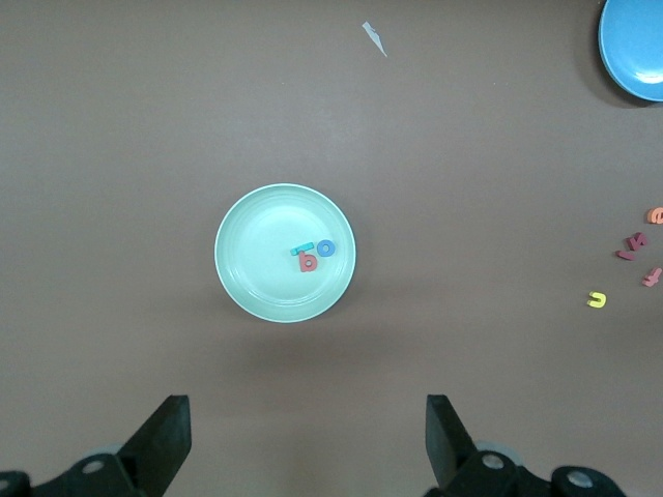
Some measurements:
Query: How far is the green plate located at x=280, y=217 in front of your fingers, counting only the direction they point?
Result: That'd be 16.5 inches.
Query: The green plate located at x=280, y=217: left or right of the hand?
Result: Left!
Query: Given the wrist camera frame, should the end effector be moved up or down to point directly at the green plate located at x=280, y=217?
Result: The answer is up.
